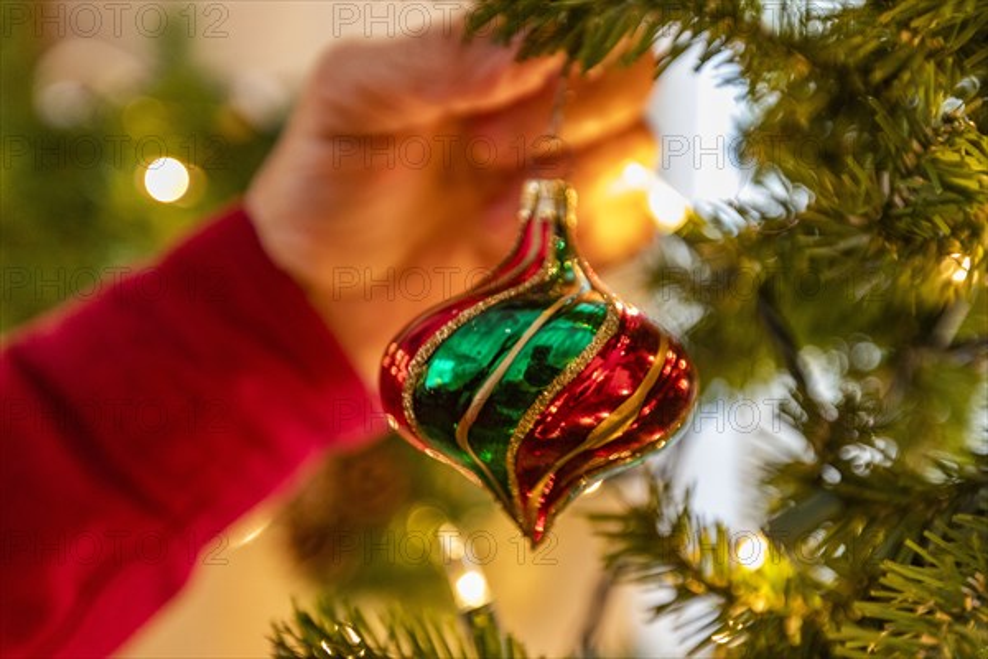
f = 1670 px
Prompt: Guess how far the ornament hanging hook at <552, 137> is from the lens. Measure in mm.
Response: about 420 mm

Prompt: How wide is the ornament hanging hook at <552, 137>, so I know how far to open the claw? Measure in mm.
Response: about 5 mm

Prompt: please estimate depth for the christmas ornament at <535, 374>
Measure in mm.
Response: about 356 mm

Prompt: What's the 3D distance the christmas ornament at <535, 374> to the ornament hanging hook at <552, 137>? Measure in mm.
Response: about 86 mm

